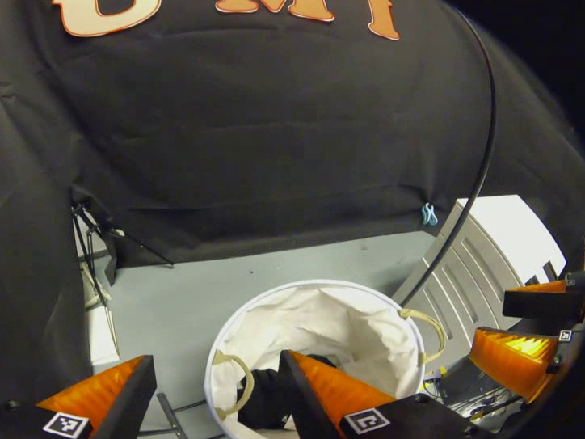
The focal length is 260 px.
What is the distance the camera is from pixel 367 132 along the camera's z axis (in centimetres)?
86.8

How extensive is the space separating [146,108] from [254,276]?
0.926 metres

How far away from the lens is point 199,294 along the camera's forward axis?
41.73 inches

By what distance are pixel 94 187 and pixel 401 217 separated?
4.763 feet

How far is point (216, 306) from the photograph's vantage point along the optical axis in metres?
1.028

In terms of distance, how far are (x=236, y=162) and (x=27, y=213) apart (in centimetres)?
70.0

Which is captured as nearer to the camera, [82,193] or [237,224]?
[82,193]

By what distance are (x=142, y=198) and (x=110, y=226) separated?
212 mm

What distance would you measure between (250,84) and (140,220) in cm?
72.6

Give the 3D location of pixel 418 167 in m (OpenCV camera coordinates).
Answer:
(0.588, -0.269, 1.050)

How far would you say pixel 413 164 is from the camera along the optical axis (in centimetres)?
103.1

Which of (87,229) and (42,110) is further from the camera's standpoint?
(87,229)

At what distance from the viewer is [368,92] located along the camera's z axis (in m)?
0.737

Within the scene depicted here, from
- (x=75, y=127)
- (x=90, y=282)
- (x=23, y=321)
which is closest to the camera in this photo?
(x=23, y=321)

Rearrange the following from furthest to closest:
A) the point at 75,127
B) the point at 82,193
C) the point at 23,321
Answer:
1. the point at 82,193
2. the point at 75,127
3. the point at 23,321

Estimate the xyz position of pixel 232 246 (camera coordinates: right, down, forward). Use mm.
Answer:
(-283, 143, 1189)

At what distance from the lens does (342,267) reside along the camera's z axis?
1.271 m

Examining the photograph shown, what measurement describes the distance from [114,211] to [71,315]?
0.495m

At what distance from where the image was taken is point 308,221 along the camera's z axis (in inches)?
46.96

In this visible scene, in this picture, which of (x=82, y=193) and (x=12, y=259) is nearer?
(x=12, y=259)

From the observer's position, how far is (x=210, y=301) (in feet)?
3.407

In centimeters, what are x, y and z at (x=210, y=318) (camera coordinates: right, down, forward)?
(-32.7, 47.6, 97.0)

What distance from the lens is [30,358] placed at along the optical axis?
33.8 centimetres
